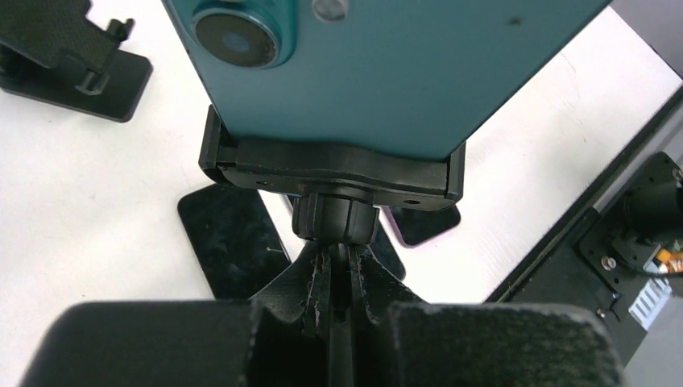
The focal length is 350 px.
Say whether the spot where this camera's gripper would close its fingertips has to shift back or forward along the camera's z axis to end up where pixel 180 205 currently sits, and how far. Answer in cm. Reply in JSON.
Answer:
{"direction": "forward", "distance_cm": 16.6}

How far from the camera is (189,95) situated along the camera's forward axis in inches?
13.78

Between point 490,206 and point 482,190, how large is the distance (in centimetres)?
1.9

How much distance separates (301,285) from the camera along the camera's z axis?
0.087m

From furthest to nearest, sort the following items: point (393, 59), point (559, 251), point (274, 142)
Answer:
point (559, 251) → point (274, 142) → point (393, 59)

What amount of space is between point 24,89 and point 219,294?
25.7cm

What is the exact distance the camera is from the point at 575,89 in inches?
17.31

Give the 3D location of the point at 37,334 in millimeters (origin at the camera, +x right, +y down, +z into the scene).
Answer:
(-245, 108, 274)

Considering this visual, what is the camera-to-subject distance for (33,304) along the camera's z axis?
279 mm

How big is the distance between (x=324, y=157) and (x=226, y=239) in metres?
0.243

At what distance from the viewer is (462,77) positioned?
2.63 inches

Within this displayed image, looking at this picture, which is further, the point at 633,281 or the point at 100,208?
the point at 633,281

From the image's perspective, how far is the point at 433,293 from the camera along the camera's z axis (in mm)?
338

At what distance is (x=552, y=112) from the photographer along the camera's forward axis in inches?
16.67

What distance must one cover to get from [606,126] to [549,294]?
0.763 feet

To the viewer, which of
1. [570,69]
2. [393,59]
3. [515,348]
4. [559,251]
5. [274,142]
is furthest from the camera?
[570,69]

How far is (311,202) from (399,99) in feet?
0.155

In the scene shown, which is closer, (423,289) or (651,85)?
(423,289)

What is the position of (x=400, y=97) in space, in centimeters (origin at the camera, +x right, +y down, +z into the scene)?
(1.2, -2.1, 7.5)

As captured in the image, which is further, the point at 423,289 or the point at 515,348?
the point at 423,289

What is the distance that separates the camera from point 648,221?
37.4 centimetres

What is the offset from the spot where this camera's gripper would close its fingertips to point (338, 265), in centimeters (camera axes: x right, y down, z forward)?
(-0.1, 0.2, -4.6)

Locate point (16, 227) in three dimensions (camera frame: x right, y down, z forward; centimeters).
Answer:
(-27.9, 2.6, 29.2)

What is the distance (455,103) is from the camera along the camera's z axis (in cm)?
7.5

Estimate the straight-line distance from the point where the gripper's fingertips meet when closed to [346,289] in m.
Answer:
0.056

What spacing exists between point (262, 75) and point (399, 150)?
44 mm

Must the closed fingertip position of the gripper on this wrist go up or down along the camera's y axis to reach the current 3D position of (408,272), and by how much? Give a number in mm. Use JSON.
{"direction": "down", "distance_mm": 55}
